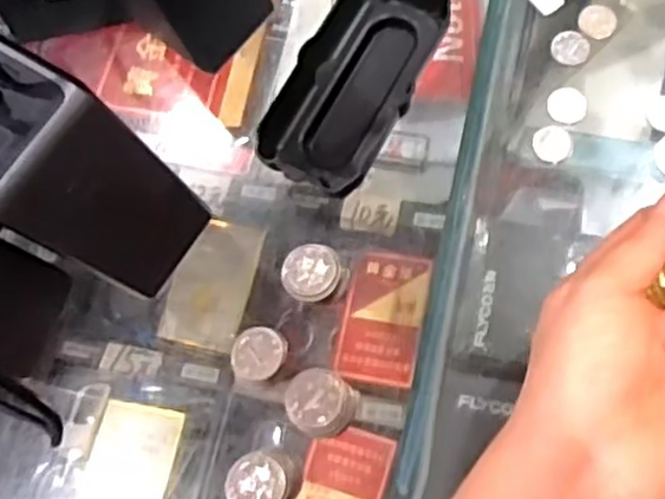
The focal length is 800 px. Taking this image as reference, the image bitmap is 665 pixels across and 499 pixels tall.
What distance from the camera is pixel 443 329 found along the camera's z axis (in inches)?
13.84

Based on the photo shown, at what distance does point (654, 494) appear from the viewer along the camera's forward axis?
10.24 inches

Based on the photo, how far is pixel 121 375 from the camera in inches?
22.33

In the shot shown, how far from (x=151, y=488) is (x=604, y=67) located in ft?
1.306

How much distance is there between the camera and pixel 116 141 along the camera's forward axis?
0.281 m

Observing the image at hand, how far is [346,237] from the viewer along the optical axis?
1.841 ft

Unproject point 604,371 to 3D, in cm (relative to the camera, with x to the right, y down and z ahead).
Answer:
(9.2, 4.1, 26.4)

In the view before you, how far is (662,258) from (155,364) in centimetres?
38.0

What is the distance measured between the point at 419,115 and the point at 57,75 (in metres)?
0.343

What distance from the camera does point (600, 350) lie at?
0.265 metres

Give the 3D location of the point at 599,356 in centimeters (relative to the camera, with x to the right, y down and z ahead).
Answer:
(9.1, 3.6, 26.5)

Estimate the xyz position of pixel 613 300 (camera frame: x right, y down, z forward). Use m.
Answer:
(0.099, 0.018, 0.272)

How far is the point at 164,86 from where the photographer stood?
59.7cm

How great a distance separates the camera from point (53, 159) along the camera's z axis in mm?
262

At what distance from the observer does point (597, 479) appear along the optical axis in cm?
25.7
